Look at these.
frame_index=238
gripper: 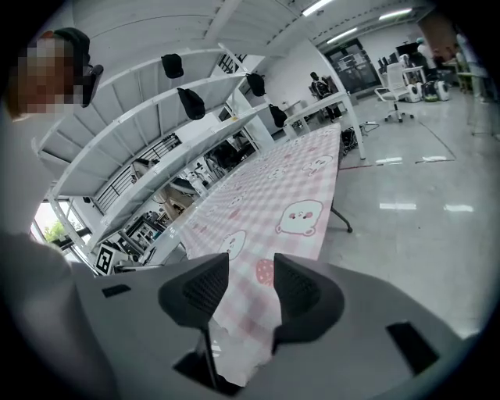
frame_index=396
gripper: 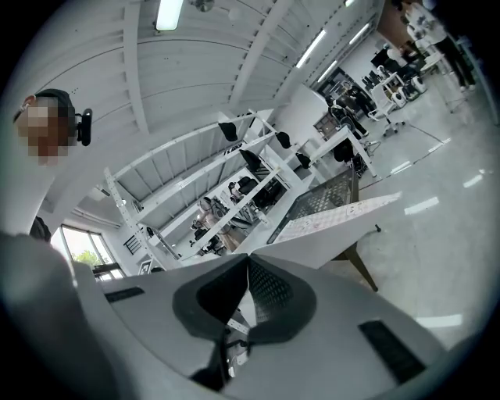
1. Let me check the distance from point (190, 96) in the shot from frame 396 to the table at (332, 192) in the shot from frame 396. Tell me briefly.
About 228.9 centimeters, straight-line.
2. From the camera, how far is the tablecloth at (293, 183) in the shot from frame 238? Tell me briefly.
About 28.6 centimeters from the camera.
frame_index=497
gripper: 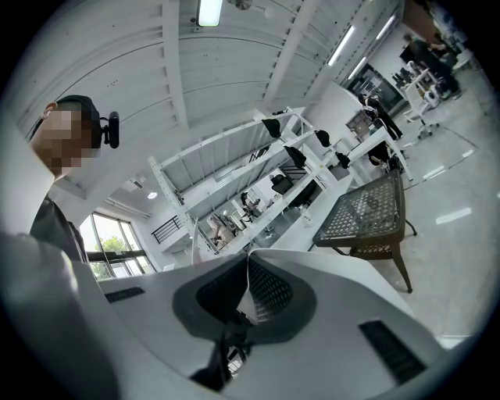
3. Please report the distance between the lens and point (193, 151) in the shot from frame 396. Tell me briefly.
119.7 centimeters or so.
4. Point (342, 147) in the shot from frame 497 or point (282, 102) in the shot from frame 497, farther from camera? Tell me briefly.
I think point (342, 147) in the shot from frame 497.
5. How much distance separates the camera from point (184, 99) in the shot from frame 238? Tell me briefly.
The camera is 57.5 centimeters from point (184, 99) in the shot from frame 238.
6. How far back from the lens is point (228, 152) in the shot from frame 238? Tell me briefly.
Roughly 207.6 centimeters from the viewpoint.
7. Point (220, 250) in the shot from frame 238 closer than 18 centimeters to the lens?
No.
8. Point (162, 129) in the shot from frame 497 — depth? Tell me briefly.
Roughly 130.3 centimeters.
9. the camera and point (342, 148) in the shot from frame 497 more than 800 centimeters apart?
No.
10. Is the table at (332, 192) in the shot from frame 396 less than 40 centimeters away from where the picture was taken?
No.
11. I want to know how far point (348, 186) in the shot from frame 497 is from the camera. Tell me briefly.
It's roughly 119.2 centimeters from the lens.
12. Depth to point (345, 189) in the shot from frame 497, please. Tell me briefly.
Roughly 114.9 centimeters.
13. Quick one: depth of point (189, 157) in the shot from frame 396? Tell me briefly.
Point (189, 157) in the shot from frame 396 sits about 125.2 centimeters away.
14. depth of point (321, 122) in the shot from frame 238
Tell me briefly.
It's 310.7 centimeters away.
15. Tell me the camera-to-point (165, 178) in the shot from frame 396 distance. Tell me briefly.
Depth: 115.2 centimeters.
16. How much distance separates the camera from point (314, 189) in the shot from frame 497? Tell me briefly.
I'd say 205.3 centimeters.
